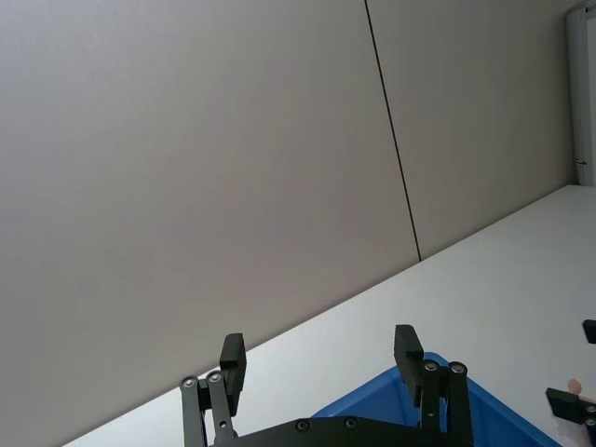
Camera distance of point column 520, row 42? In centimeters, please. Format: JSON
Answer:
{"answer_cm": 67.8}
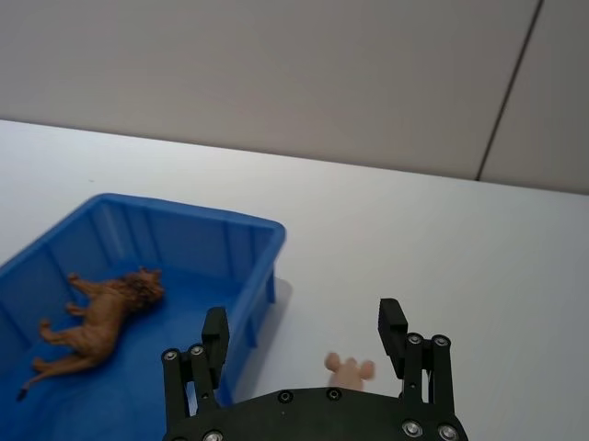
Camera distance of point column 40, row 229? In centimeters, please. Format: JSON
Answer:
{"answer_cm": 39.8}
